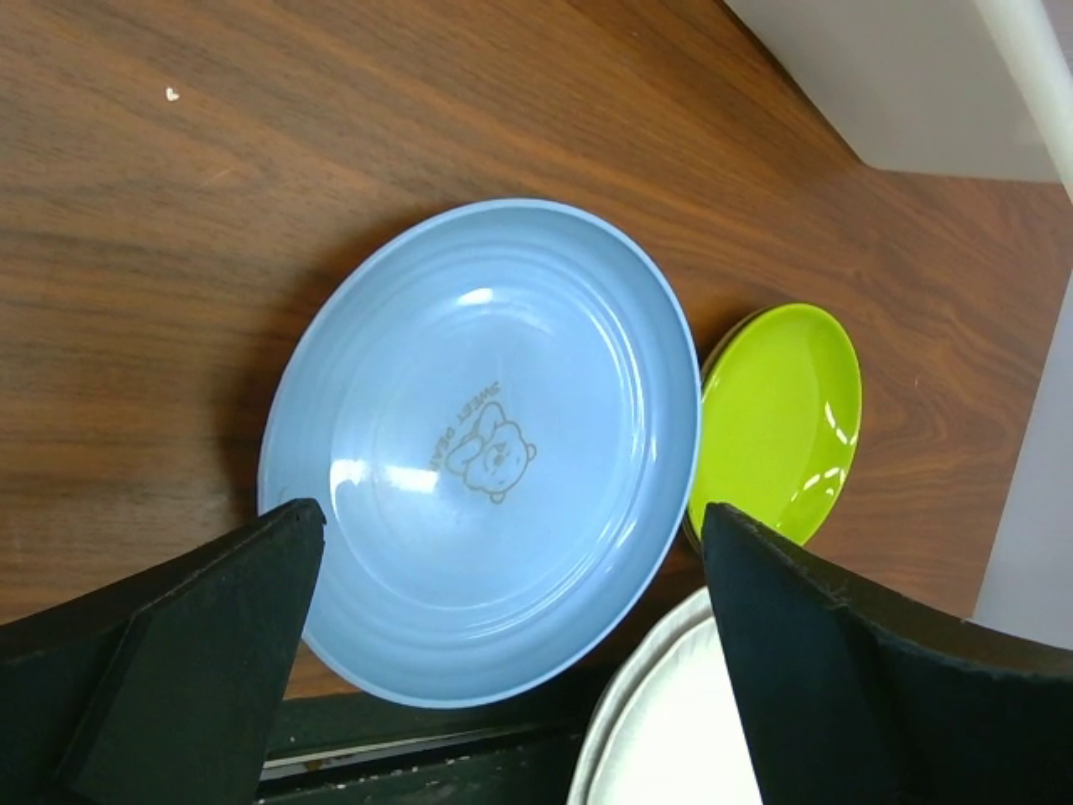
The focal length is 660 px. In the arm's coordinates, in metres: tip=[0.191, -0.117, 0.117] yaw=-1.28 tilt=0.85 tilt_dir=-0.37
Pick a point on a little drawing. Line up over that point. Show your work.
Little drawing: pixel (493, 457)
Going straight down, the gripper lands at: (352, 428)
Gap right in the image ≈ 0.059 m
Gap up in the image ≈ -0.021 m
Image right, in the arm's axes = (cos(yaw), sin(yaw)) = (cos(-1.28), sin(-1.28)) = (0.287, -0.958)
Image up, in the arm's axes = (-sin(yaw), cos(yaw)) = (0.958, 0.287)
Move = gap right * image right + gap up * image up = 0.059 * (0.287, -0.958) + (-0.021) * (0.958, 0.287) = (-0.003, -0.063) m
Target = tip + move = (0.191, -0.117) + (-0.003, -0.063) = (0.188, -0.180) m
Length of the move = sqrt((-0.003)^2 + (-0.063)^2) = 0.063 m
Lined up to begin with (within 0.02 m)? 0.063 >= 0.02, so no
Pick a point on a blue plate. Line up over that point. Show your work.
Blue plate: pixel (487, 415)
Going straight down, the gripper lands at: (352, 428)
Gap right in the image ≈ 0.057 m
Gap up in the image ≈ -0.002 m
Image right, in the arm's axes = (cos(yaw), sin(yaw)) = (cos(-1.28), sin(-1.28)) = (0.287, -0.958)
Image up, in the arm's axes = (-sin(yaw), cos(yaw)) = (0.958, 0.287)
Move = gap right * image right + gap up * image up = 0.057 * (0.287, -0.958) + (-0.002) * (0.958, 0.287) = (0.014, -0.055) m
Target = tip + move = (0.191, -0.117) + (0.014, -0.055) = (0.205, -0.172) m
Length of the move = sqrt(0.014^2 + (-0.055)^2) = 0.057 m
Lined up to begin with (within 0.02 m)? 0.057 >= 0.02, so no
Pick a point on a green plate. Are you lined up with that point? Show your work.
Green plate: pixel (780, 420)
Going straight down, the gripper lands at: (352, 428)
Gap right in the image ≈ 0.258 m
Gap up in the image ≈ -0.031 m
Image right, in the arm's axes = (cos(yaw), sin(yaw)) = (cos(-1.28), sin(-1.28)) = (0.287, -0.958)
Image up, in the arm's axes = (-sin(yaw), cos(yaw)) = (0.958, 0.287)
Move = gap right * image right + gap up * image up = 0.258 * (0.287, -0.958) + (-0.031) * (0.958, 0.287) = (0.044, -0.256) m
Target = tip + move = (0.191, -0.117) + (0.044, -0.256) = (0.235, -0.373) m
Length of the move = sqrt(0.044^2 + (-0.256)^2) = 0.260 m
Lined up (within 0.02 m)? 0.260 >= 0.02, so no
